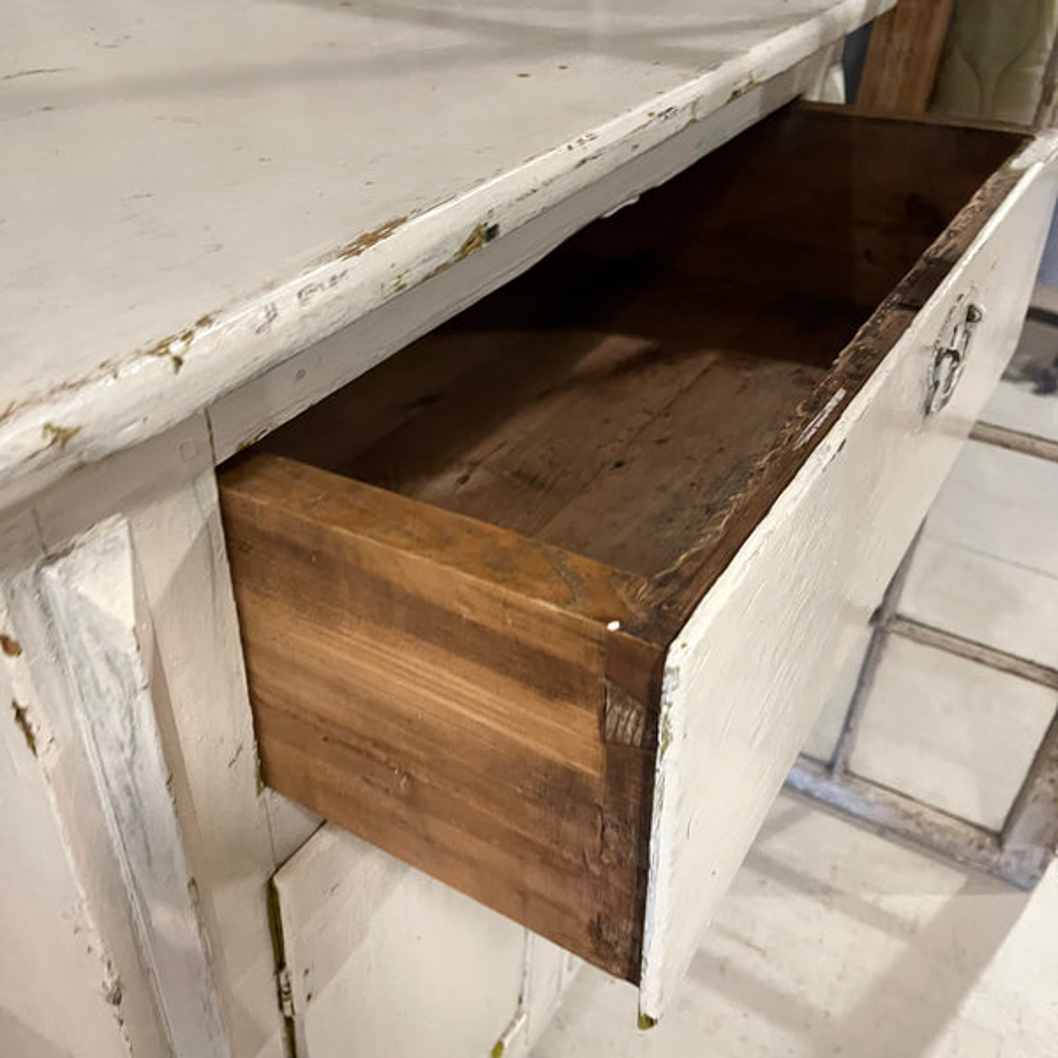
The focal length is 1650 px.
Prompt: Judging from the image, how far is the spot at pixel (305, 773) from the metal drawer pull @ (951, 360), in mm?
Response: 472 mm

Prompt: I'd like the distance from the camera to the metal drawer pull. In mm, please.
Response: 1026 mm

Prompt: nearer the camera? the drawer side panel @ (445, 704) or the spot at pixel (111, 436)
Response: the spot at pixel (111, 436)

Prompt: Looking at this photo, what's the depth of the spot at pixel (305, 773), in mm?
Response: 867 mm

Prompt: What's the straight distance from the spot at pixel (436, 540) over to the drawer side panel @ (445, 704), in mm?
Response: 84 mm

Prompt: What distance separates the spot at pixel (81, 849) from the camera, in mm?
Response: 810 mm

